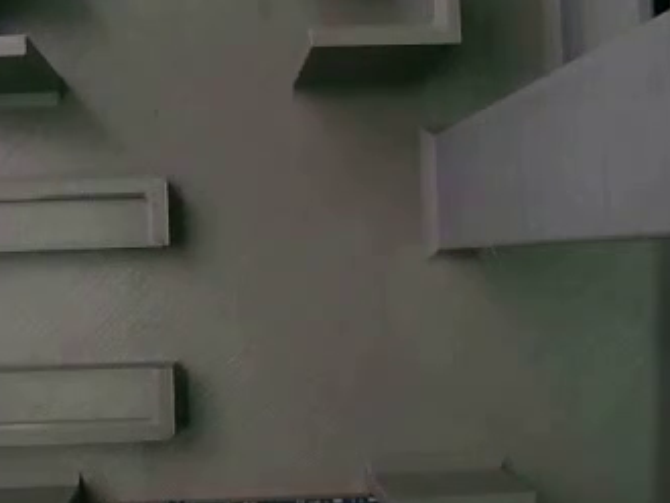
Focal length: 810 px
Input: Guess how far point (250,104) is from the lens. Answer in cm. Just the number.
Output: 20.9
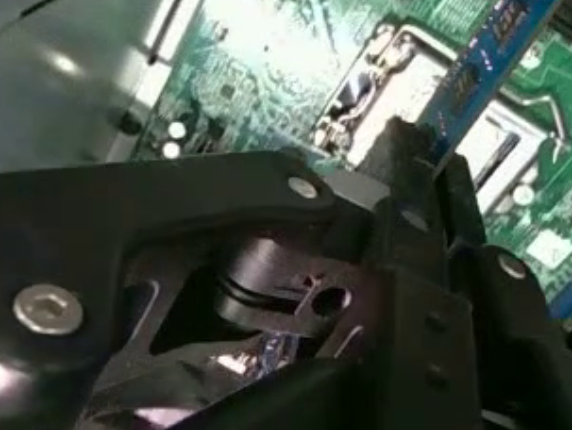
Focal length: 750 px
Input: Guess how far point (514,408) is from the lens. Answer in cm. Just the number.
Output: 9.9
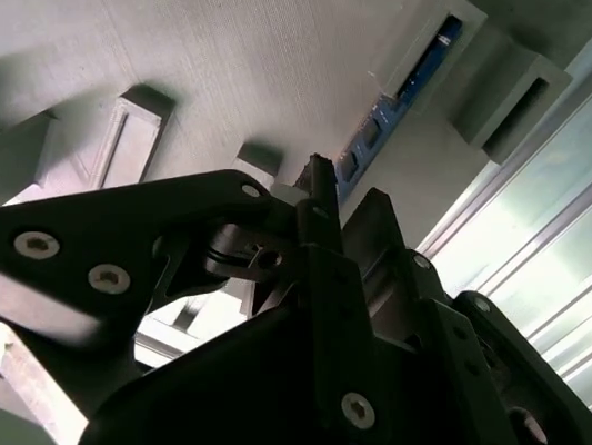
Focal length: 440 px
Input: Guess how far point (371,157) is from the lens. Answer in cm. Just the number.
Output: 14.8
